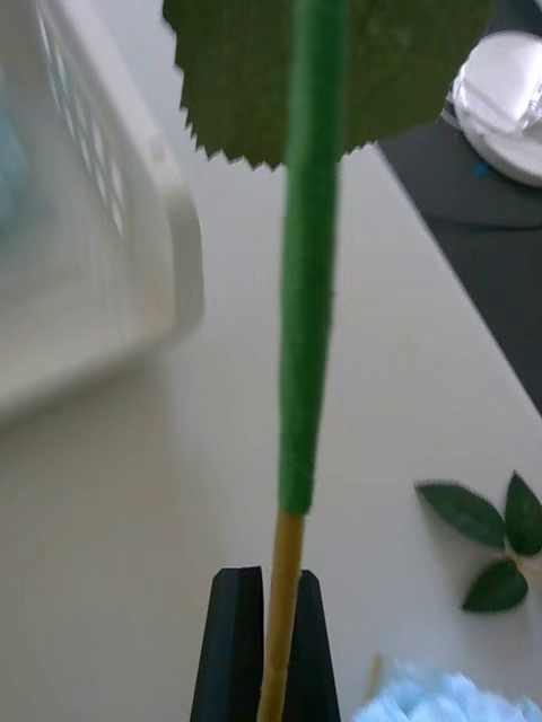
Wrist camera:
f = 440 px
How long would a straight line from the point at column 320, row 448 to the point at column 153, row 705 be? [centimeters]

18.7 cm

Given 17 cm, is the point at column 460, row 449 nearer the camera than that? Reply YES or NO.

NO

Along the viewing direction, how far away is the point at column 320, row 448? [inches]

12.6 in

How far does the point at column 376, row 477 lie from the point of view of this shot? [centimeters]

32.3 cm

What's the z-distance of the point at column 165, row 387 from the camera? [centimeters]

30.4 cm

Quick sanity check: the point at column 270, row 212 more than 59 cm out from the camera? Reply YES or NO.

NO

